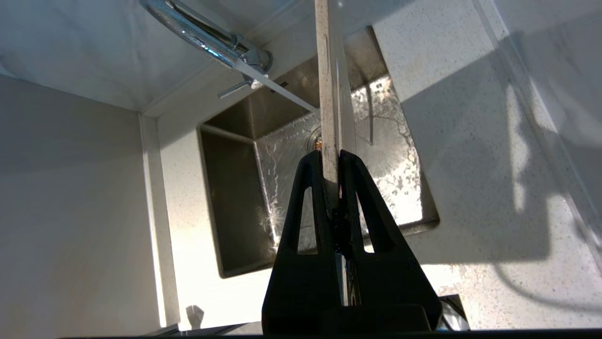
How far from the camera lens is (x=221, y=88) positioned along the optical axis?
842 mm

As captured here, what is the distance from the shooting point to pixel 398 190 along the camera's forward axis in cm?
72.1

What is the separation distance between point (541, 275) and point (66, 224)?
95.7 centimetres

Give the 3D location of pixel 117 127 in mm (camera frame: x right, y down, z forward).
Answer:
(-555, -128, 904)

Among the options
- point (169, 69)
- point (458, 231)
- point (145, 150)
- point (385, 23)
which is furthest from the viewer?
point (145, 150)

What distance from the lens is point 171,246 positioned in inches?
35.61

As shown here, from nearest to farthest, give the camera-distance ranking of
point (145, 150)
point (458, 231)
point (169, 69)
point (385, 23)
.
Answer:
1. point (458, 231)
2. point (385, 23)
3. point (169, 69)
4. point (145, 150)

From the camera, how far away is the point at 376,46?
2.108 feet

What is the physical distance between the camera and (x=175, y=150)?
3.094ft

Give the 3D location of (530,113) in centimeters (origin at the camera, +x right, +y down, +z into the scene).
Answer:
(35.0, -8.7, 46.0)

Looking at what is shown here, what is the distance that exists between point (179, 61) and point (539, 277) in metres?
0.819

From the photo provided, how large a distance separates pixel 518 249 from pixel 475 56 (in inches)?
12.59

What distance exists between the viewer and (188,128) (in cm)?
91.7

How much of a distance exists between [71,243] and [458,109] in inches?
35.03

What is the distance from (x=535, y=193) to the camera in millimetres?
443

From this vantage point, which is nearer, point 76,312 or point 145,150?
point 76,312

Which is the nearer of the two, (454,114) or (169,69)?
(454,114)

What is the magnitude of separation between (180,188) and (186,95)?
0.273m

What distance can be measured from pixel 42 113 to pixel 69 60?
199mm

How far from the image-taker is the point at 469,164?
0.496 meters

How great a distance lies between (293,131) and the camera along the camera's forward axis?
970 millimetres

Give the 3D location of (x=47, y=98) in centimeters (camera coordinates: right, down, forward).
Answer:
(-64.3, -18.1, 75.7)

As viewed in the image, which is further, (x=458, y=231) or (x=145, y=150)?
(x=145, y=150)
